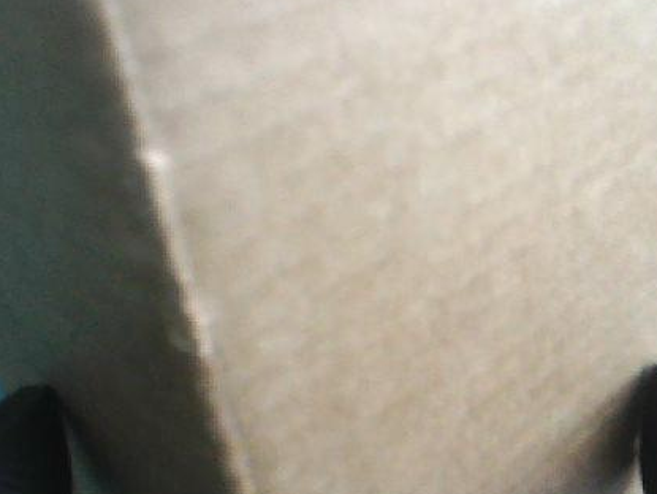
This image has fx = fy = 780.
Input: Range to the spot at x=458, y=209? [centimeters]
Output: Approximately 8.3 centimetres.
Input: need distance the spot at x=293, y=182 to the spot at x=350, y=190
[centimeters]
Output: Approximately 0.7 centimetres.
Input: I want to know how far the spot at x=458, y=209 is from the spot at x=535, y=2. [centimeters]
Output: Approximately 2.4 centimetres.
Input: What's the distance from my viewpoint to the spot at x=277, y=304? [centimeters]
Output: Approximately 7.1 centimetres.
